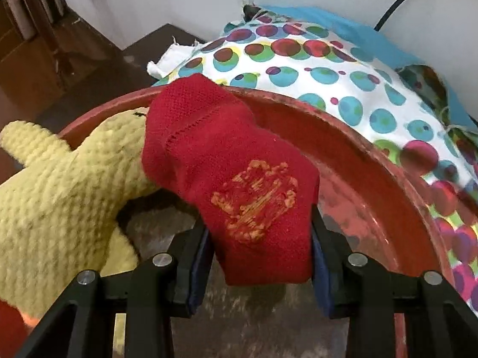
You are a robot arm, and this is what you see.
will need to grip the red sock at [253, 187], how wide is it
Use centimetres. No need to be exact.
5
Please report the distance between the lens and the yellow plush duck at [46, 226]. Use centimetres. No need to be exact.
10
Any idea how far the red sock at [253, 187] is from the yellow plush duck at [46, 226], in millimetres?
117
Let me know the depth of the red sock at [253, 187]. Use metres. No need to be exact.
0.10
